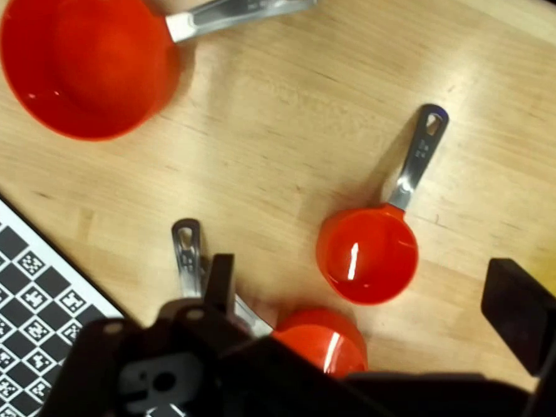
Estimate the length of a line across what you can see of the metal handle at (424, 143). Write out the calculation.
Real size ~ 7.1 cm
Opposite edges: (401, 209), (438, 106)
Apparent size = sqrt((438 - 401)**2 + (209 - 106)**2) = 109 px
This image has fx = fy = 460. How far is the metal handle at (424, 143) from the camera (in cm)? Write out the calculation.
Distance = focal length * real size / apparent size = 460 * 7.1 / 109 = 30.0 cm
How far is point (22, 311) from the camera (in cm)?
34.6
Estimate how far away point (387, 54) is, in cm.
28.7
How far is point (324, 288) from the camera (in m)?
0.34
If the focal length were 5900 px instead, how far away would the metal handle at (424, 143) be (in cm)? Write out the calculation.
Distance = focal length * real size / apparent size = 5900 * 7.1 / 109 = 384.3 cm
